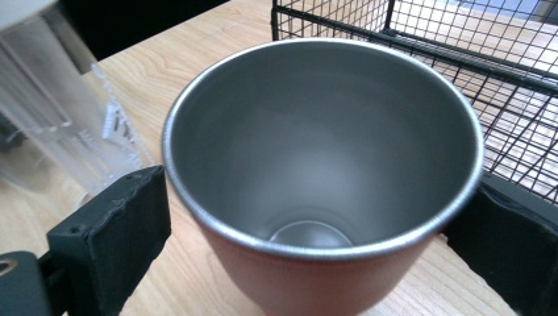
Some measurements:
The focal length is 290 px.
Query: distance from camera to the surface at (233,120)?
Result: 11.4 cm.
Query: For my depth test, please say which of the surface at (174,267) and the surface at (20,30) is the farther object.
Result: The surface at (174,267).
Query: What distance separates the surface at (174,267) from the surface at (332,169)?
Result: 12.6 cm.
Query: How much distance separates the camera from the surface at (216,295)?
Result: 17.4 cm.
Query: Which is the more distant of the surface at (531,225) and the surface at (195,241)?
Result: The surface at (195,241).
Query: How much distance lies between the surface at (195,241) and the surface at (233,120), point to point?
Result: 11.8 cm.
